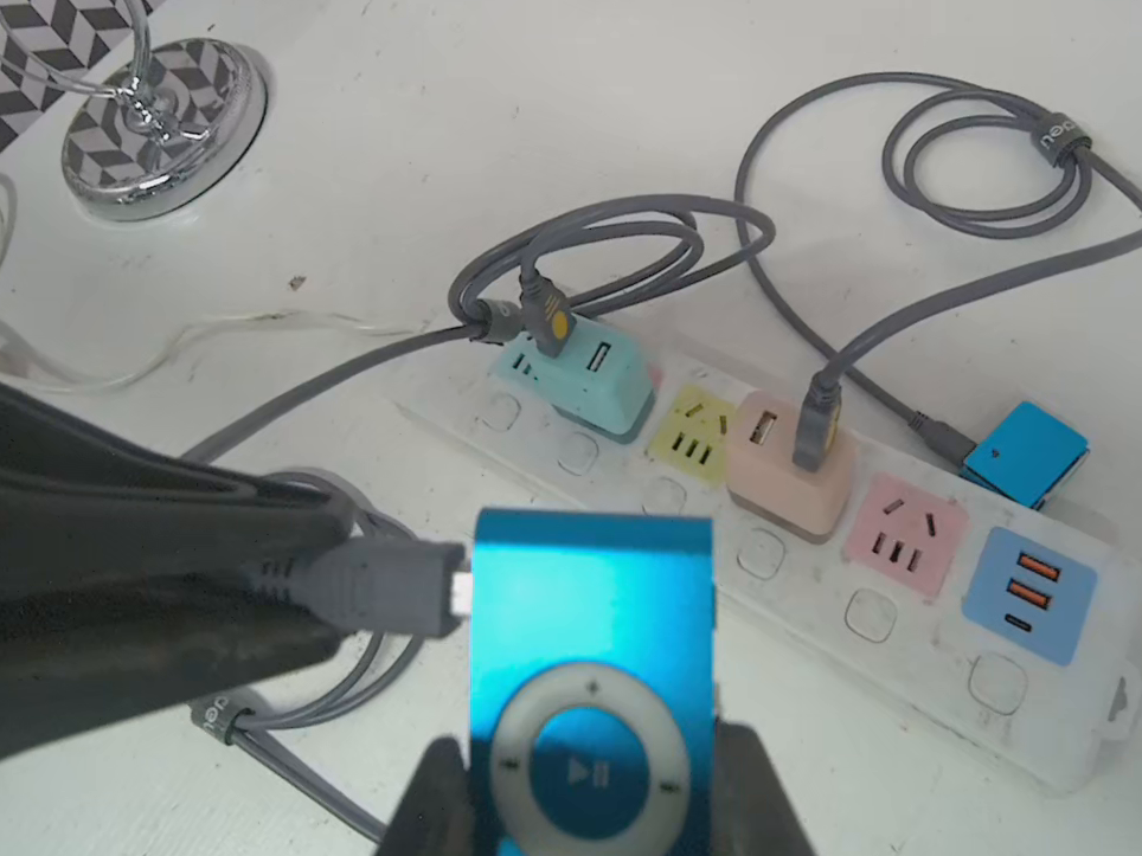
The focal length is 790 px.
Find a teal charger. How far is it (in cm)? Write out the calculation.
Position in the image: (596, 384)
Endpoints: (560, 410), (606, 326)
Apparent size = √((606 − 560)² + (410 − 326)²) = 96 px
Real size ≈ 3.7 cm
Depth = focal length × real size ÷ apparent size = 790 × 3.7 ÷ 96 = 30.4 cm
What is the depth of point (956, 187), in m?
0.403
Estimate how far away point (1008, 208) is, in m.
0.391
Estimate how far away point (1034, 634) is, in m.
0.269
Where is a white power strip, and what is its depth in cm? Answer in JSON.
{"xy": [1031, 709], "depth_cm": 26.0}
